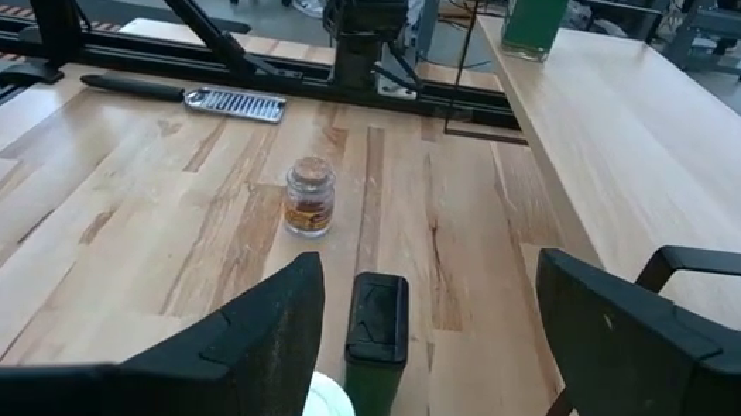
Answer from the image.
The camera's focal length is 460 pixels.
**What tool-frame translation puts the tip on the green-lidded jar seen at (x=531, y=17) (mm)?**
106 mm right, 58 mm up and 318 mm forward.

